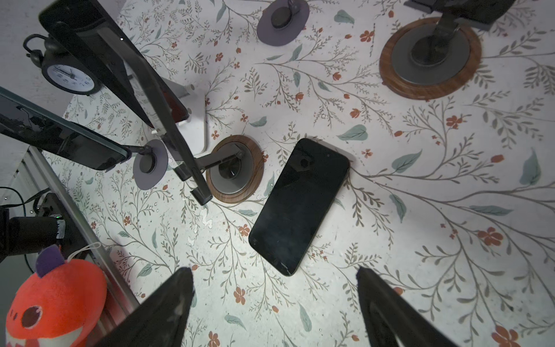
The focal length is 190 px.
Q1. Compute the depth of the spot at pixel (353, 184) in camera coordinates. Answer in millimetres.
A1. 222 mm

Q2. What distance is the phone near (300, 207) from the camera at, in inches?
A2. 9.1 in

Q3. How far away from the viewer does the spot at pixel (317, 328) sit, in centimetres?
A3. 20.8 cm

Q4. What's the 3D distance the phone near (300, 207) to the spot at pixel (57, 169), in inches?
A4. 23.3 in

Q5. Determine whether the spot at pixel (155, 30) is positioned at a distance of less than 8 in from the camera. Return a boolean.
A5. false

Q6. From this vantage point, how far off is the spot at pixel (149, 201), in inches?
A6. 13.0 in

